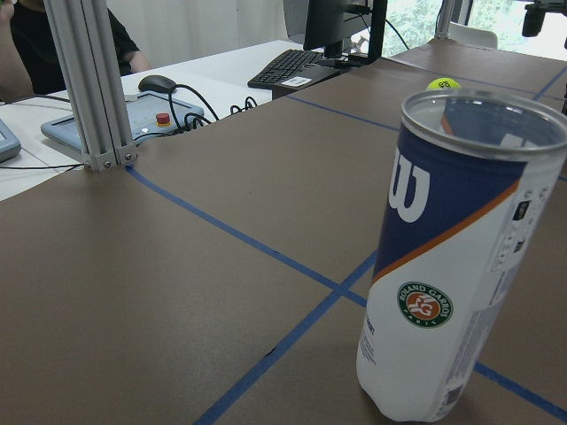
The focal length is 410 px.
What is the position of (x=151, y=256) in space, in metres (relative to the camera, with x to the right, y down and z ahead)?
(-0.137, 0.044, 0.427)

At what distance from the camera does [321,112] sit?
775 mm

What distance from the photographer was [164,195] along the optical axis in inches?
20.65

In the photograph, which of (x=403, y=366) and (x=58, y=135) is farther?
(x=58, y=135)

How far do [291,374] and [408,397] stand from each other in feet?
0.304

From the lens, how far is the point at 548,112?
19.6 cm

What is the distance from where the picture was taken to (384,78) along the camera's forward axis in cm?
96.8

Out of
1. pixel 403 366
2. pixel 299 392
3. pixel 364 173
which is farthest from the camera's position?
pixel 364 173

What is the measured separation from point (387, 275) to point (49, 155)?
82.1 centimetres

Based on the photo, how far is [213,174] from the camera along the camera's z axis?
0.571 metres

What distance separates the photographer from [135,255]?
42.7 centimetres

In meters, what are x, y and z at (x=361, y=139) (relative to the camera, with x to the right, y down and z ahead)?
(0.128, -0.124, 0.680)

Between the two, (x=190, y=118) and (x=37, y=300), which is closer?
(x=37, y=300)

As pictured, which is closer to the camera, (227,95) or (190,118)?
(190,118)

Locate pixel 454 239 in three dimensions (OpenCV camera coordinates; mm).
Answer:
(79, 12, 191)

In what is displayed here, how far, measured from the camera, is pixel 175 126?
2.944 feet

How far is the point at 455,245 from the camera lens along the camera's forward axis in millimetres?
192

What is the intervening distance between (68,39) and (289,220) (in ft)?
1.084

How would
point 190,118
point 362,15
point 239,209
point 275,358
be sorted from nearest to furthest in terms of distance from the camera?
1. point 275,358
2. point 239,209
3. point 190,118
4. point 362,15

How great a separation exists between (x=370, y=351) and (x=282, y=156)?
0.404 meters

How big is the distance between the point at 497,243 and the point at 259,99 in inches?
40.53

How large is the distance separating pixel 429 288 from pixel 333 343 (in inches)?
5.97

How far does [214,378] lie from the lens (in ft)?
1.021
